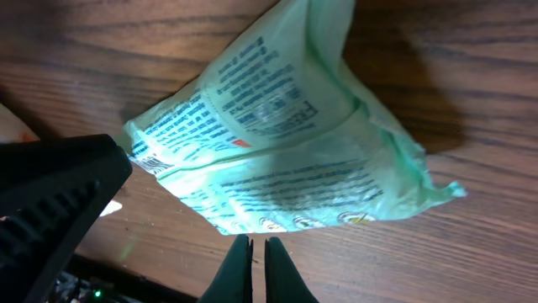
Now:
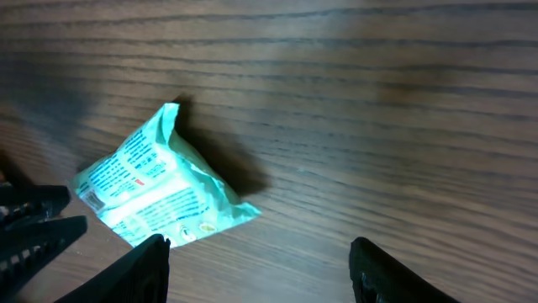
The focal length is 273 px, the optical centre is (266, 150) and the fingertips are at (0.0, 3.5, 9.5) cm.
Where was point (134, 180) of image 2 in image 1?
[232, 141]
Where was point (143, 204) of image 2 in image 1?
[237, 175]
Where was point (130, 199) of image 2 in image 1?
[215, 162]
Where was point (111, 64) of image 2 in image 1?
out of view
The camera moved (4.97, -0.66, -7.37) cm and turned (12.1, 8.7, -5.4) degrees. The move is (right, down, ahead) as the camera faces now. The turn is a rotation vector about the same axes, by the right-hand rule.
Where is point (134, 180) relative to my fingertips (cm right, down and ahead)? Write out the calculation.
Match in image 1: (232, 141)
Lens distortion: small
Corrected for the turn = (232, 141) rotated by (-12.1, -8.7, 5.4) degrees = (186, 194)
Shift in x = 186 − 134 = 52 px
Pixels from centre = 186 − 266 = -80 px
Depth = (focal length × move right − pixels from centre × move ahead) / shift = (273 × 4.97 − (-80) × (-7.37)) / 52 = (1356.81 − 589.6) / 52 = 767.21 / 52 = 14.8 cm
Right of the camera = (x − centre x) × depth / focal length = (134 − 266) × 14.8 / 273 = -7.2 cm
Down from the camera = (y − centre y) × depth / focal length = (180 − 150) × 14.8 / 273 = 1.6 cm
Offset = (right, down, depth) − fingertips = (-7.2, 1.6, 14.8) − (0.0, 3.5, 9.5) = (-7.2, -1.9, 5.3) cm
Between the fingers? no
